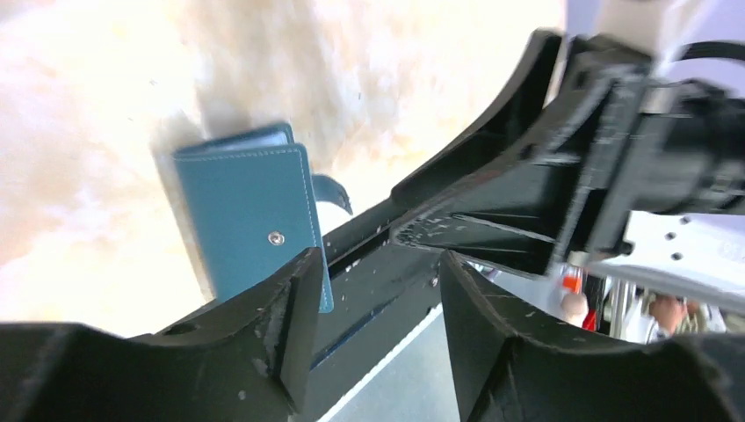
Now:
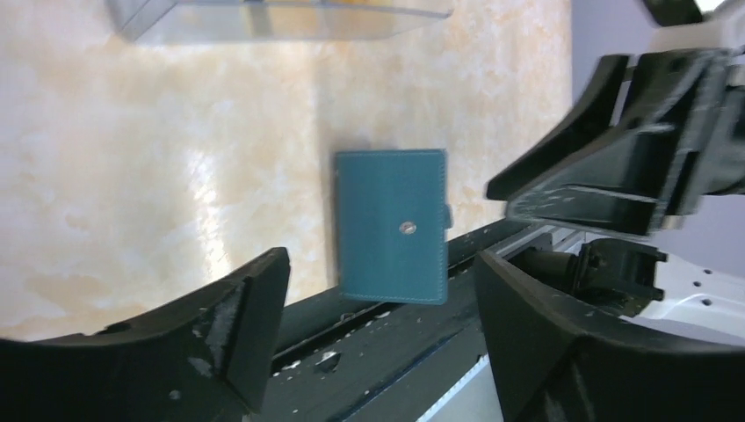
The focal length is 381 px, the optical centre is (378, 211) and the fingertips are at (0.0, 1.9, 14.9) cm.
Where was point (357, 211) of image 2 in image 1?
[216, 220]
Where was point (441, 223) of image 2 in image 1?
[312, 230]
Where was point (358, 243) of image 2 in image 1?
[227, 254]
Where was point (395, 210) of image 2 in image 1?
[259, 219]
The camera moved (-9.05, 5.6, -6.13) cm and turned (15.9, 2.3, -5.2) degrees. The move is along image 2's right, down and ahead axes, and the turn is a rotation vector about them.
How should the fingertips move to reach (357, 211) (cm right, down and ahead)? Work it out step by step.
In image 1: (216, 220)
Lens distortion: small
With the camera's turn undone = (216, 220) rotated by (-15.9, -2.3, 5.2) degrees = (185, 314)
Disparity in x = 185 - 357 = -172 px
Pixels from centre = 185 - 378 = -193 px
Depth = (focal length * move right - pixels from centre * move ahead) / disparity = (381 * (-9.05) - (-193) * (-6.13)) / (-172) = (-3448.05 - 1183.09) / (-172) = -4631.14 / (-172) = 26.9 cm
Right of the camera = (x - centre x) * depth / focal length = (357 - 378) * 26.9 / 381 = -1.5 cm
Down from the camera = (y - centre y) * depth / focal length = (211 - 211) * 26.9 / 381 = 0.0 cm
Offset = (right, down, depth) - fingertips = (-1.5, 0.0, 26.9) - (0.0, 1.9, 14.9) = (-1.5, -1.9, 12.0) cm
Between the fingers? no
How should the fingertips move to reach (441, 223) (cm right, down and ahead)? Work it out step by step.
In image 1: (312, 230)
Lens distortion: small
With the camera's turn undone = (312, 230) rotated by (-15.9, -2.3, 5.2) degrees = (286, 333)
Disparity in x = 286 - 441 = -155 px
Pixels from centre = 286 - 378 = -92 px
Depth = (focal length * move right - pixels from centre * move ahead) / disparity = (381 * (-9.05) - (-92) * (-6.13)) / (-155) = (-3448.05 - 563.96) / (-155) = -4012.01 / (-155) = 25.9 cm
Right of the camera = (x - centre x) * depth / focal length = (441 - 378) * 25.9 / 381 = 4.3 cm
Down from the camera = (y - centre y) * depth / focal length = (223 - 211) * 25.9 / 381 = 0.8 cm
Offset = (right, down, depth) - fingertips = (4.3, 0.8, 25.9) - (0.0, 1.9, 14.9) = (4.3, -1.1, 11.0) cm
Between the fingers? no
